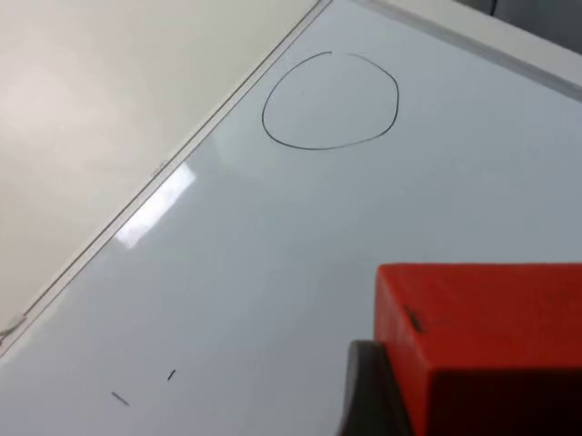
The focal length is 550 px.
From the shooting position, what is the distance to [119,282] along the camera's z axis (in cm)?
47.5

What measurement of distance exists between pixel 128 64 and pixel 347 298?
13.74 inches

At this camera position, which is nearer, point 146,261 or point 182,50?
point 146,261

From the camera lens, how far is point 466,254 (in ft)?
1.51

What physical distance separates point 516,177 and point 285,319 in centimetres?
23.9

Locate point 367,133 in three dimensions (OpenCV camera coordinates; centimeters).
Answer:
(7.3, -9.4, 52.2)

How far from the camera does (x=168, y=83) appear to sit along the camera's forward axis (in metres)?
0.58

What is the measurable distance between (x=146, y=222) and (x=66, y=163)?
113 mm

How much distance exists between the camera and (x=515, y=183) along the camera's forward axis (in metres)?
0.49

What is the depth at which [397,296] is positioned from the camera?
103mm

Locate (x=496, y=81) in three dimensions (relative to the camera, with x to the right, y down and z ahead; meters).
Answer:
(0.200, -0.148, 0.540)

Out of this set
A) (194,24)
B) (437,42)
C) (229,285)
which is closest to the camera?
(229,285)

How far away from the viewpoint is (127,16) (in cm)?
62.6

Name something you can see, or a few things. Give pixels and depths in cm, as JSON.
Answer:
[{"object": "red cube", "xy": [487, 350], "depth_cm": 8.2}, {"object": "whiteboard", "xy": [273, 254], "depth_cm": 47.4}, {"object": "drawn circle", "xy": [331, 100], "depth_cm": 54.4}]

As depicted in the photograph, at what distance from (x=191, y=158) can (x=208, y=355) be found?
19.2cm

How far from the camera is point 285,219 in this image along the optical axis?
0.49 metres

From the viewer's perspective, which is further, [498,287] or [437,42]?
[437,42]

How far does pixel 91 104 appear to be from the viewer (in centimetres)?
57.2
